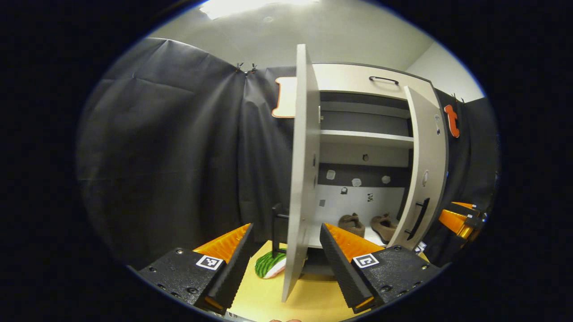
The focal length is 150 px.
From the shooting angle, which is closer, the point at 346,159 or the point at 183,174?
the point at 183,174

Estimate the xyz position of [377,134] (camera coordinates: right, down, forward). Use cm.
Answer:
(29.4, -10.3, 38.6)

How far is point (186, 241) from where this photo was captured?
404mm

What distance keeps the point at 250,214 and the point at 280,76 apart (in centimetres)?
103.3

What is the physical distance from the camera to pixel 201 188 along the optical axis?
536mm

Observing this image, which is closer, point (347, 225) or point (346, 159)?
point (347, 225)

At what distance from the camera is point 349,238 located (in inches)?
3.96

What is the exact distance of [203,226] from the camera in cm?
51.0

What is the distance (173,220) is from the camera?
382 mm

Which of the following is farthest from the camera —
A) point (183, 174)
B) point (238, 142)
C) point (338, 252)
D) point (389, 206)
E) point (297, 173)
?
point (238, 142)

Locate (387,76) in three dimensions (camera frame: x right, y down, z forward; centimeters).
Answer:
(37.7, -36.2, 33.4)

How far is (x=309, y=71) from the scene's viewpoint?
0.200 meters

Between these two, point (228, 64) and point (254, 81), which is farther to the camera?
point (254, 81)

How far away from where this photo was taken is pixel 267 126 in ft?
2.681

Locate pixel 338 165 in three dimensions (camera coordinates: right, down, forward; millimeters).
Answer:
(253, 17, 666)

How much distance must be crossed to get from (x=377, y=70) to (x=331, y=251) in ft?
2.043

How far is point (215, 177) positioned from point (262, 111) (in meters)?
0.517

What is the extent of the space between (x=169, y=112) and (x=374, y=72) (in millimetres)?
802

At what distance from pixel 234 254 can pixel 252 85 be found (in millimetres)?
1035

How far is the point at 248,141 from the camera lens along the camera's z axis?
0.804 metres

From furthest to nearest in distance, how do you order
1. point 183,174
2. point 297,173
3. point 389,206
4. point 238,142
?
point 238,142, point 389,206, point 183,174, point 297,173

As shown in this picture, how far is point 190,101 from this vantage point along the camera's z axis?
18.62 inches

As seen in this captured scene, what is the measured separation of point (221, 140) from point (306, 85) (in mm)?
609
